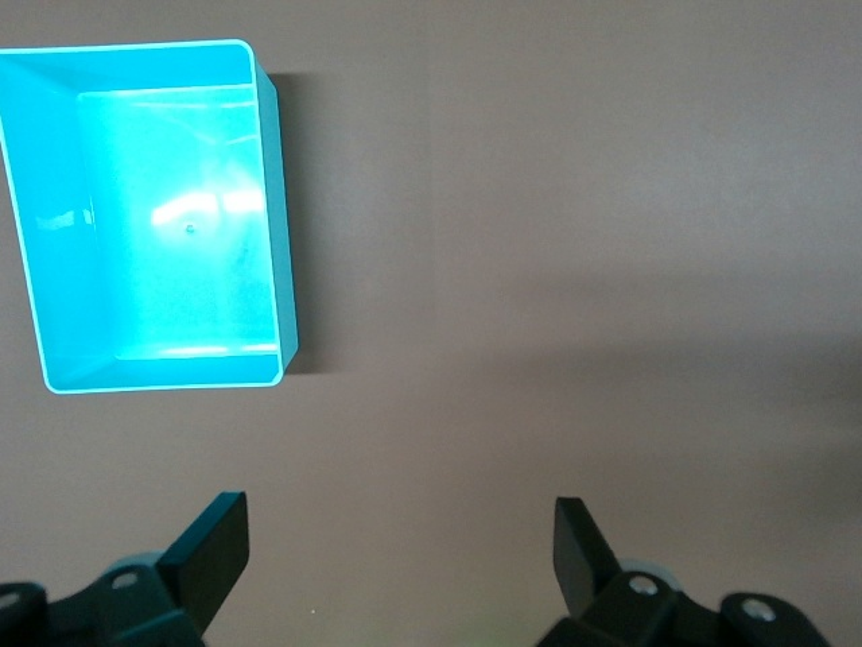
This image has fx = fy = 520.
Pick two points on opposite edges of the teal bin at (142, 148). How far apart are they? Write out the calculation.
Real size ≈ 32.3 cm
Edge pixels: (132, 44), (161, 388)
Apparent size = √((161 − 132)² + (388 − 44)²) = 345 px
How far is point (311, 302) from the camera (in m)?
0.603
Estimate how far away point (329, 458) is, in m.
0.636
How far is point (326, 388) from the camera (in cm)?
62.1
